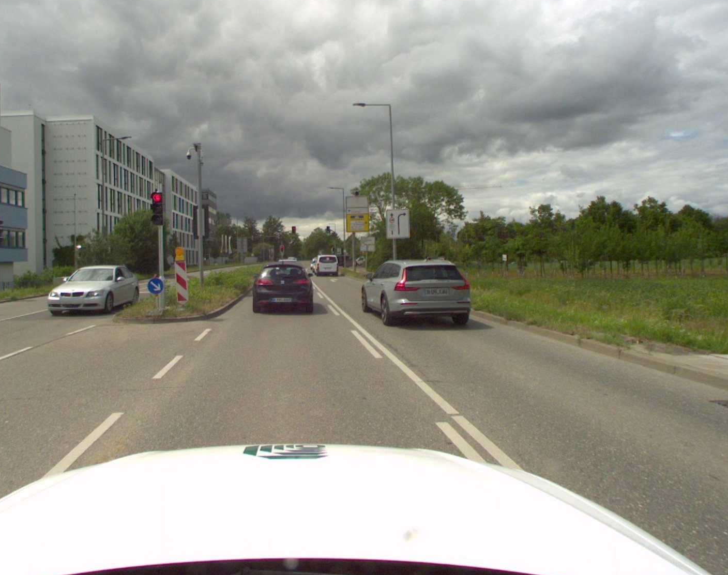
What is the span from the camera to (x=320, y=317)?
12817 mm

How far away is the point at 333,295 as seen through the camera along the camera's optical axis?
20.5 meters

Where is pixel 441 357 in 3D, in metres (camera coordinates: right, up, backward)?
(1.09, -1.03, -8.01)

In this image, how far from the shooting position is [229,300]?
1590cm

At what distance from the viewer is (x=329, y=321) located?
40.0 ft

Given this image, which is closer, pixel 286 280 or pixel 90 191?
pixel 286 280

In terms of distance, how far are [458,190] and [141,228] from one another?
4181cm

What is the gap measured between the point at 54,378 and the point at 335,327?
19.6 ft

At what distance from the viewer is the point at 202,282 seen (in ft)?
65.6

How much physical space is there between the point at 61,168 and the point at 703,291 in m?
59.8

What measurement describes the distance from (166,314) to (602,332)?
895 centimetres

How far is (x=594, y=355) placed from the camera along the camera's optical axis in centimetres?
825

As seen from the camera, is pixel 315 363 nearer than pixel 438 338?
Yes

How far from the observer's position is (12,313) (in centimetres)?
1421

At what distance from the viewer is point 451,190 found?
6615 centimetres

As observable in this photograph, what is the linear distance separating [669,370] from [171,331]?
8285 millimetres

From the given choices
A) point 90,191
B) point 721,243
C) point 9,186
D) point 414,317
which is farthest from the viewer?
point 90,191

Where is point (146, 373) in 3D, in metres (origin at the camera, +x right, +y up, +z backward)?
(-3.00, -1.16, -6.51)

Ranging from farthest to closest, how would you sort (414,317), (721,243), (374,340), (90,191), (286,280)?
(90,191)
(721,243)
(286,280)
(414,317)
(374,340)

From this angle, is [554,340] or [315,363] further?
[554,340]

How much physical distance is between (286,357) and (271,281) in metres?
5.98

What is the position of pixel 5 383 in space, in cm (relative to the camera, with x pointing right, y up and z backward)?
(-460, -123, -584)

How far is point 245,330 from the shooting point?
1051 cm
